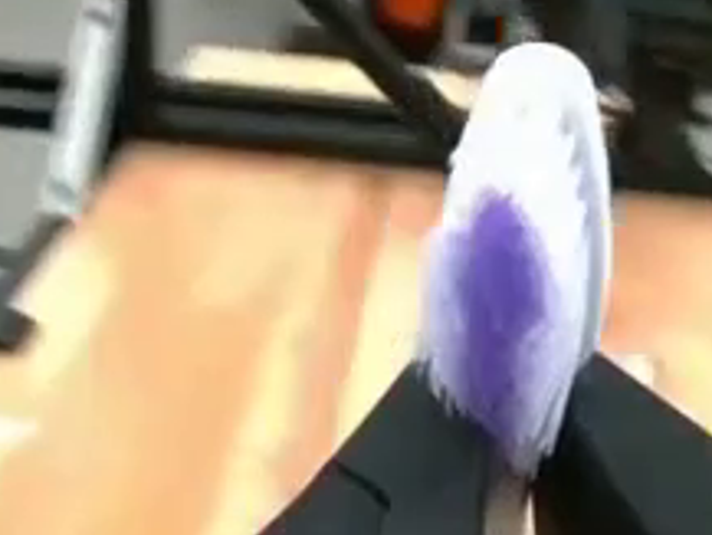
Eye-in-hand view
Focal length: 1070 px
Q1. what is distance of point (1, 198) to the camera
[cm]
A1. 235.8 centimeters

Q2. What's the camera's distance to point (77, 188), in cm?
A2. 65.8 centimeters

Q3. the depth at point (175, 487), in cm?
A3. 46.2 centimeters

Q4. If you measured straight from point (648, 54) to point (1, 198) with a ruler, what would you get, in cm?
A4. 193.6 centimeters

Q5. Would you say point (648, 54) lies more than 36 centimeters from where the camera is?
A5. Yes

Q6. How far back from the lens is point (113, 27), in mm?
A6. 678 millimeters

